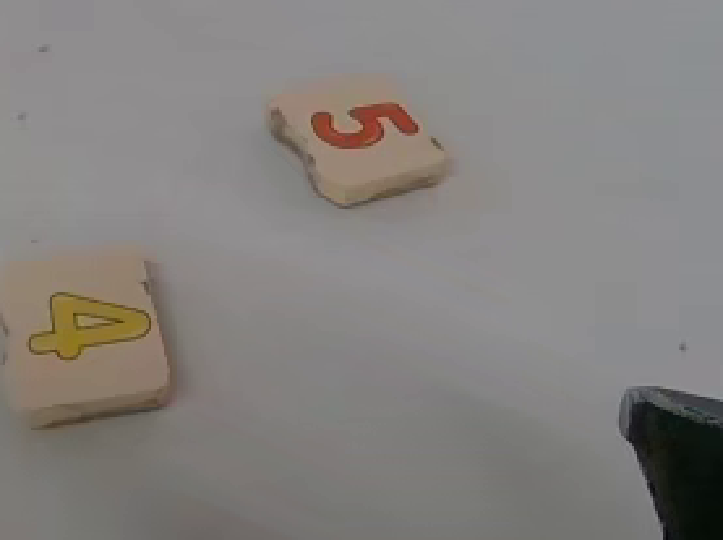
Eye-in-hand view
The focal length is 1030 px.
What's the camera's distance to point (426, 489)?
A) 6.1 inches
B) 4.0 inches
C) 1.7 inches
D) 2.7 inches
A)
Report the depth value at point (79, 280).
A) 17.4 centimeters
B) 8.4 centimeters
A)
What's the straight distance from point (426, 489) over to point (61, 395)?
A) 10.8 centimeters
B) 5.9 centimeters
B)
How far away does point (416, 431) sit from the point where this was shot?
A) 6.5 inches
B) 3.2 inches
A)
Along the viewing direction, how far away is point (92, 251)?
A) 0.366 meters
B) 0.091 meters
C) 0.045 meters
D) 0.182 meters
D)
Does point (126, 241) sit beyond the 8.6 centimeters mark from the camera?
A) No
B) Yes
B)
